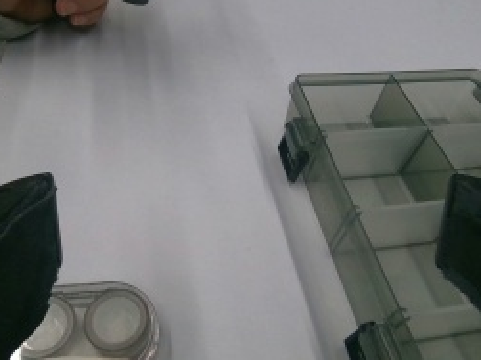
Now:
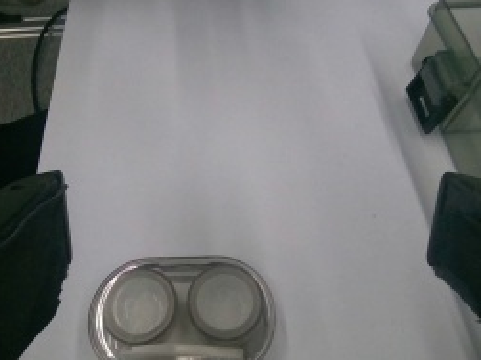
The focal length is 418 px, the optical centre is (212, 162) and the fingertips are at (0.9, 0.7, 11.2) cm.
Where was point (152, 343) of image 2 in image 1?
[50, 357]
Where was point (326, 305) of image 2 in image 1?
[206, 322]
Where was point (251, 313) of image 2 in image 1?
[138, 328]
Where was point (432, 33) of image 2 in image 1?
[292, 104]
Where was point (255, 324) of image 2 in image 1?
[141, 337]
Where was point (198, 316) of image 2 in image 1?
[92, 333]
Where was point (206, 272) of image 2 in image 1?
[101, 296]
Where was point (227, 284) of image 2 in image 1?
[119, 305]
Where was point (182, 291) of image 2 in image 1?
[80, 313]
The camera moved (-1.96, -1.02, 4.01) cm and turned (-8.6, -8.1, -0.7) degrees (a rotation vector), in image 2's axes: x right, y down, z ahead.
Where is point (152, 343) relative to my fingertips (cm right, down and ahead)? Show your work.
Same point in image 1: (50, 357)
Lens distortion: small
Without the rotation = (50, 357) rotated by (8.6, 8.1, 0.7) degrees = (120, 277)
Disparity in y = 277 - 343 = -66 px
Pixels from centre = 277 - 162 = 115 px
Depth = (focal length * move down - pixels from centre * move ahead) / disparity = (418 * (-1.02) - 115 * 4.01) / (-66) = (-426.36 - 461.15) / (-66) = -887.51 / (-66) = 13.4 cm
Right of the camera = (x - centre x) * depth / focal length = (152 - 212) * 13.4 / 418 = -1.9 cm
Down from the camera = (y - centre y) * depth / focal length = (343 - 162) * 13.4 / 418 = 5.8 cm
From the fingertips = (right, down, depth) - fingertips = (-1.9, 5.8, 13.4) - (0.9, 0.7, 11.2) = (-2.8, 5.1, 2.2) cm
Would closing now pinch that exact spot? no
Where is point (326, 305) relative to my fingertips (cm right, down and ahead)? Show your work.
Same point in image 1: (206, 322)
Lens distortion: small
Without the rotation = (206, 322) rotated by (8.6, 8.1, 0.7) degrees = (263, 255)
Disparity in x = 263 - 326 = -63 px
Pixels from centre = 263 - 212 = 51 px
Depth = (focal length * move right - pixels from centre * move ahead) / disparity = (418 * (-1.96) - 51 * 4.01) / (-63) = (-819.28 - 204.51) / (-63) = -1023.79 / (-63) = 16.3 cm
Right of the camera = (x - centre x) * depth / focal length = (326 - 212) * 16.3 / 418 = 4.4 cm
Down from the camera = (y - centre y) * depth / focal length = (305 - 162) * 16.3 / 418 = 5.6 cm
From the fingertips = (right, down, depth) - fingertips = (4.4, 5.6, 16.3) - (0.9, 0.7, 11.2) = (3.5, 4.9, 5.1) cm
Would closing now pinch that exact spot? no
